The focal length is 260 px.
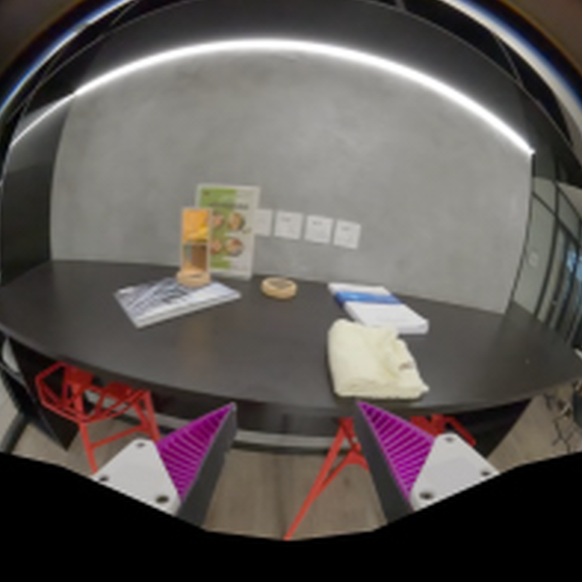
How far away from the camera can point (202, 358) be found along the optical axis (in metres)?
0.440

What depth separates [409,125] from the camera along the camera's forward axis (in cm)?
73.4

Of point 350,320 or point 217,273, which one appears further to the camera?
point 217,273

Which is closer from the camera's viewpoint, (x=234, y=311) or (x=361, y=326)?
(x=361, y=326)

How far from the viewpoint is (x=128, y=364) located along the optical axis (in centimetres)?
37.9

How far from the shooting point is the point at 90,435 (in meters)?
0.981

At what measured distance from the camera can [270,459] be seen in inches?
47.57

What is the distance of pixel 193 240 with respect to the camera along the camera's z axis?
2.267ft

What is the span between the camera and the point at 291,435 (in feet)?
3.922

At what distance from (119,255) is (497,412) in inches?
95.35

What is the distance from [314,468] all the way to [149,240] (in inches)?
54.77

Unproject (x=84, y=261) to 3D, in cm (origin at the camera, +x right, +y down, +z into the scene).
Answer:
(-91.8, -14.9, 86.4)

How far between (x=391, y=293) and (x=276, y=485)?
109.3 centimetres

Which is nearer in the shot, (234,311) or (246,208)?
(234,311)

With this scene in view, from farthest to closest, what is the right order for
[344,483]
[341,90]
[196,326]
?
[344,483] → [341,90] → [196,326]

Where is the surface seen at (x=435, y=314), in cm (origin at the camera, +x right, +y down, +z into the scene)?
(51.1, 7.7, 80.9)

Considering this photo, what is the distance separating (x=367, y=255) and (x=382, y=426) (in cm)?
84.9

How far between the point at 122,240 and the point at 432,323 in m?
1.181

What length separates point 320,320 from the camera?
654mm

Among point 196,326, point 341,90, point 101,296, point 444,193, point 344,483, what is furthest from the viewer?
point 344,483

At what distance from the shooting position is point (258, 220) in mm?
860

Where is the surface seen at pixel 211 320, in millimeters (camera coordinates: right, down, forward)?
(-184, 67, 576)

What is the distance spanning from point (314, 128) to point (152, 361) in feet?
2.733
